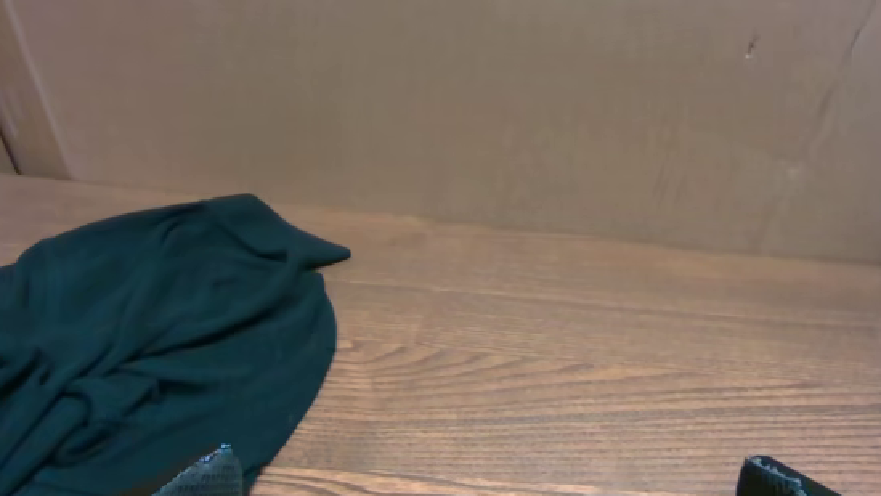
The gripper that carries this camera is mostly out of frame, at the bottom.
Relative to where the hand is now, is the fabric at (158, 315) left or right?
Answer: Left.
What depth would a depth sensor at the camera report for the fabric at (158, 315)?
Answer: Approx. 37.3 centimetres.
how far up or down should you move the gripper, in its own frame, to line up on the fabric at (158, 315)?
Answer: 10.8 centimetres down.
